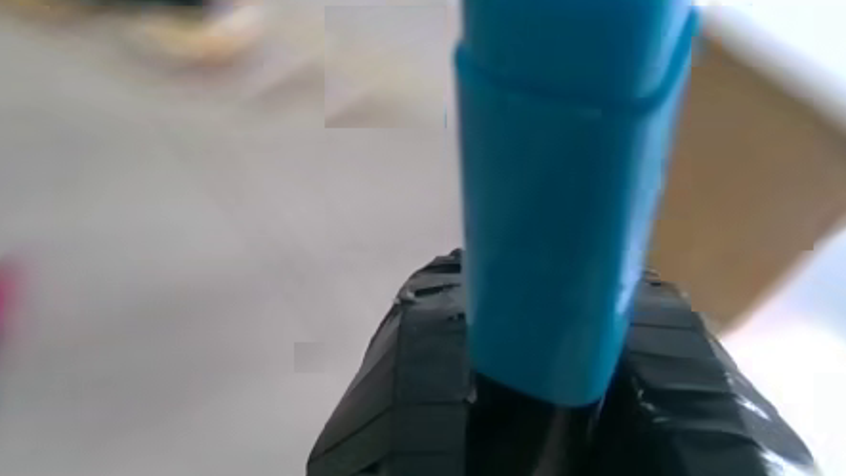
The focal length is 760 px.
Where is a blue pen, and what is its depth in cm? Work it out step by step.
Pixel: (571, 127)
Edge pixels: (458, 116), (668, 142)
Size in the image = √((668 - 458)² + (142 - 116)²) = 212 px
Physical size ≈ 1.5 cm
Depth = focal length · physical size / size in the image = 760 · 1.5 / 212 = 5.4 cm
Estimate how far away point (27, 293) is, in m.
0.24
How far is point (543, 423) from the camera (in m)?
0.07
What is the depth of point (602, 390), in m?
0.06
